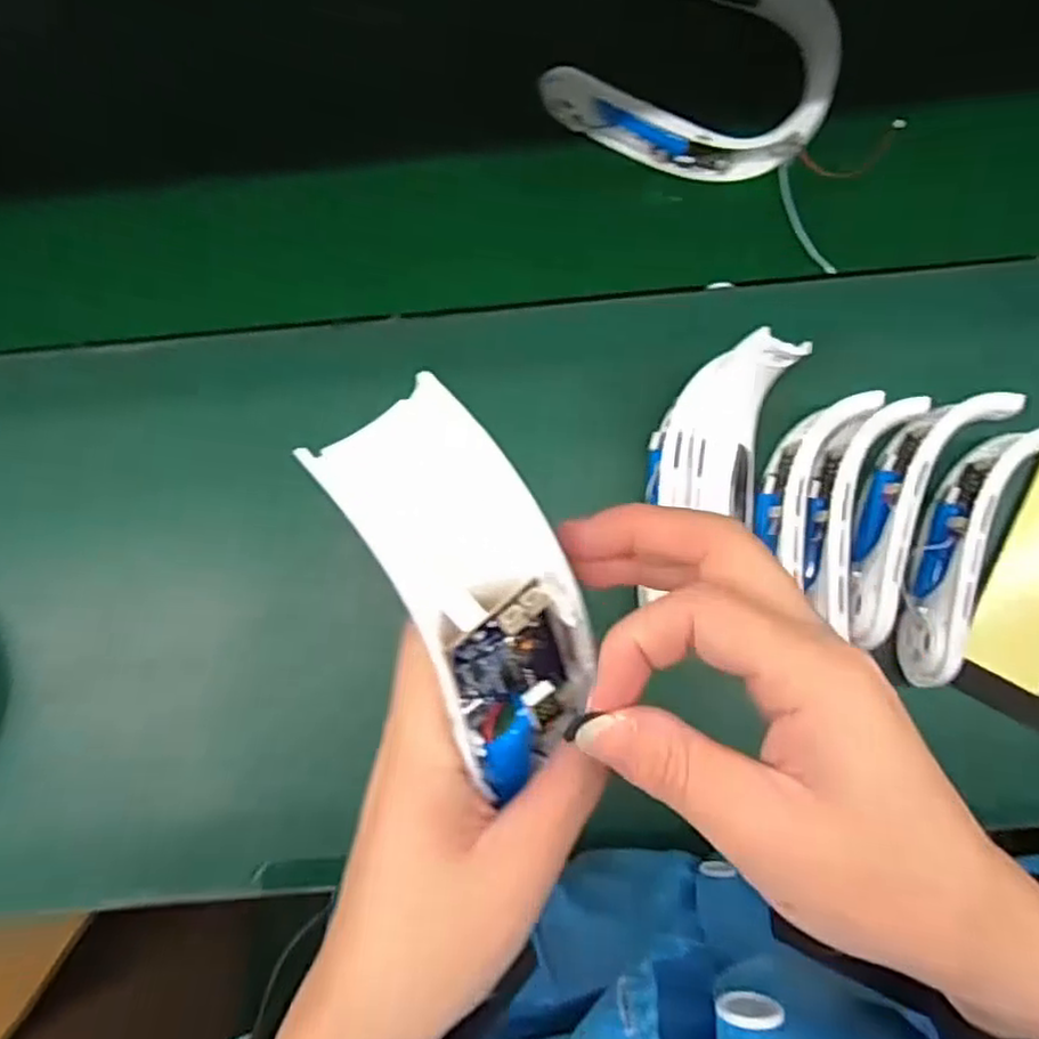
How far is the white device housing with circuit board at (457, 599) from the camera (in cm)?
20.9
